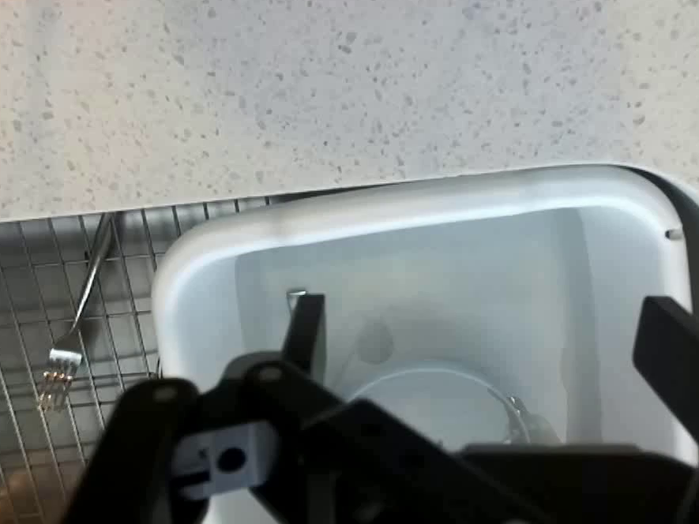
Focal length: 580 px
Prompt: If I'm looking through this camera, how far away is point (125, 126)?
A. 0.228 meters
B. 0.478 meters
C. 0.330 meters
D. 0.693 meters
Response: C

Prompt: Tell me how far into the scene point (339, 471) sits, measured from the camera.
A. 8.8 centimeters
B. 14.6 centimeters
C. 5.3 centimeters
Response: A

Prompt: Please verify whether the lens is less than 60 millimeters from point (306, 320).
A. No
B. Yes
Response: A

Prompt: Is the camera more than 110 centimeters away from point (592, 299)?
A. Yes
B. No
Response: B

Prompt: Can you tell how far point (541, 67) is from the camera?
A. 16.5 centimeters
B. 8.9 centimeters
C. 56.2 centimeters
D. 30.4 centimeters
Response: D

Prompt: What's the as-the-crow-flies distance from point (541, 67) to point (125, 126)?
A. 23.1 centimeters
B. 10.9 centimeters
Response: A

